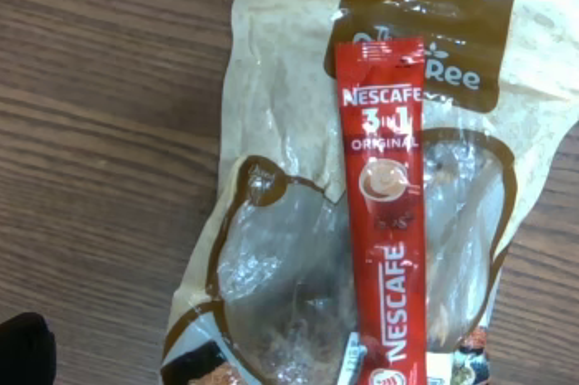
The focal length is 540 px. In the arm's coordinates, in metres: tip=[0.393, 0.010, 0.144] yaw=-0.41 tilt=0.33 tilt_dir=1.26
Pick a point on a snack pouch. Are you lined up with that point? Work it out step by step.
Snack pouch: at (513, 27)
Where the gripper would land: (338, 199)
Error right in the picture ≈ 0.070 m
Error up in the picture ≈ 0.069 m
Picture right, in the arm's axes = (cos(yaw), sin(yaw)) = (cos(-0.41), sin(-0.41)) = (0.917, -0.399)
Picture up, in the arm's axes = (-sin(yaw), cos(yaw)) = (0.399, 0.917)
Move = error right × picture right + error up × picture up = 0.070 × (0.917, -0.399) + 0.069 × (0.399, 0.917) = (0.092, 0.035) m
Target = tip + move = (0.393, 0.010) + (0.092, 0.035) = (0.485, 0.045) m
Length of the move = √(0.092² + 0.035²) = 0.098 m
Lined up (within 0.02 m)? 0.098 ≥ 0.02, so no
